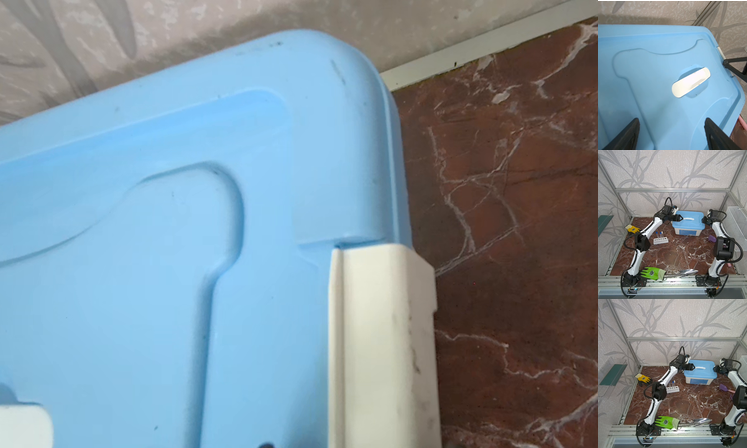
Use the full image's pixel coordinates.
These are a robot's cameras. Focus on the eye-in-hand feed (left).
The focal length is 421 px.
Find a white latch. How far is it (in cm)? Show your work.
Pixel: (381, 364)
Edges: (330, 422), (439, 417)
Span in the image = √((439 − 330)² + (422 − 417)²) = 109 px
True span ≈ 2.6 cm
Distance = focal length × true span / span in the image = 421 × 2.6 / 109 = 10.0 cm
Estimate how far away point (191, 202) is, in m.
0.131
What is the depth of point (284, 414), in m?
0.103
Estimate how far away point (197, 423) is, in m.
0.111
